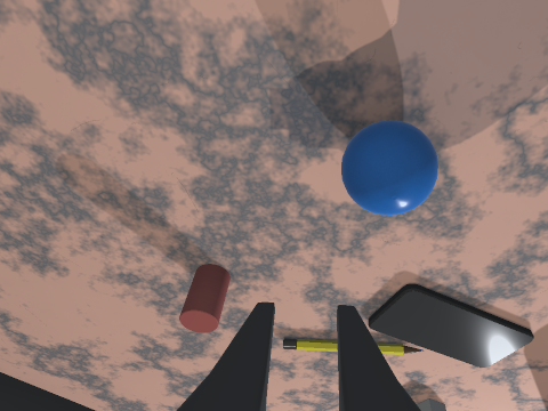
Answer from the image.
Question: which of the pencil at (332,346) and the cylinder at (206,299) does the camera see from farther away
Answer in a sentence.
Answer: The pencil is further.

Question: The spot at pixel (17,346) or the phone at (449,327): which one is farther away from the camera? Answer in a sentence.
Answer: It's the spot at pixel (17,346).

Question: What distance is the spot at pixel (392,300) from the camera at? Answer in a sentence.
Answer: It's 13.3 in away.

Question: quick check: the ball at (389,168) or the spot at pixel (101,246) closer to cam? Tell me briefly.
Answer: The ball at (389,168), by the look of it.

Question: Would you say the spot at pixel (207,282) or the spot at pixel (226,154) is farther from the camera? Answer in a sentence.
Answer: The spot at pixel (207,282) is farther.

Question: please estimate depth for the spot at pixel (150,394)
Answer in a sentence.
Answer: I'd say 20.7 in.

